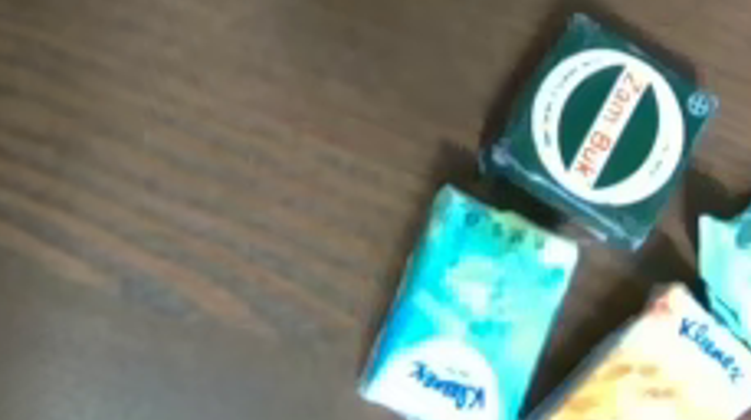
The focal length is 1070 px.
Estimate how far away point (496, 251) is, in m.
0.36
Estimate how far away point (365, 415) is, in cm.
37.3
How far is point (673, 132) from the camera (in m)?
0.38
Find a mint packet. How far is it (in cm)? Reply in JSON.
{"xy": [490, 270], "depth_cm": 35.8}
